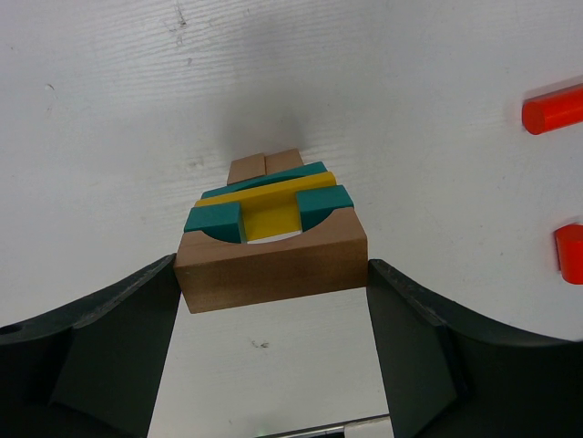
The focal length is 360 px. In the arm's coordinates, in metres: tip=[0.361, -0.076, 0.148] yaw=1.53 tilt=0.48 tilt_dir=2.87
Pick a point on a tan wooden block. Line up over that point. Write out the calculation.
Tan wooden block: pixel (324, 259)
Going straight down, the gripper lands at: (274, 265)
Error right in the picture ≈ 0.018 m
Error up in the picture ≈ 0.009 m
Picture right, in the arm's axes = (cos(yaw), sin(yaw)) = (cos(1.53), sin(1.53)) = (0.041, 0.999)
Picture up, in the arm's axes = (-sin(yaw), cos(yaw)) = (-0.999, 0.041)
Move = error right · picture right + error up · picture up = 0.018 · (0.041, 0.999) + 0.009 · (-0.999, 0.041) = (-0.008, 0.018) m
New position = tip + move = (0.361, -0.076) + (-0.008, 0.018) = (0.353, -0.058) m
Length of the move = √((-0.008)² + 0.018²) = 0.01970 m
Lined up before moving (within 0.02 m)? 0.01970 < 0.02, so yes
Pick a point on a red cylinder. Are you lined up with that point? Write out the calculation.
Red cylinder: pixel (569, 236)
Going straight down, the gripper lands at: (274, 265)
Error right in the picture ≈ 0.256 m
Error up in the picture ≈ -0.053 m (measured parallel to the ground, though from here the point appears above the landing spot)
Picture right, in the arm's axes = (cos(yaw), sin(yaw)) = (cos(1.53), sin(1.53)) = (0.041, 0.999)
Picture up, in the arm's axes = (-sin(yaw), cos(yaw)) = (-0.999, 0.041)
Move = error right · picture right + error up · picture up = 0.256 · (0.041, 0.999) + (-0.053) · (-0.999, 0.041) = (0.063, 0.254) m
New position = tip + move = (0.361, -0.076) + (0.063, 0.254) = (0.424, 0.178) m
Length of the move = √(0.063² + 0.254²) = 0.262 m
Lined up (within 0.02 m)? 0.262 ≥ 0.02, so no
